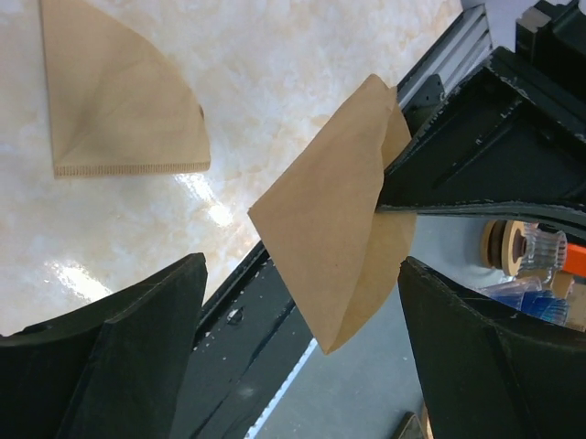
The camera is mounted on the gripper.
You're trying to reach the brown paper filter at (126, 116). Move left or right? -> left
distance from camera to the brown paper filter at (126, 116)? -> roughly 25.5cm
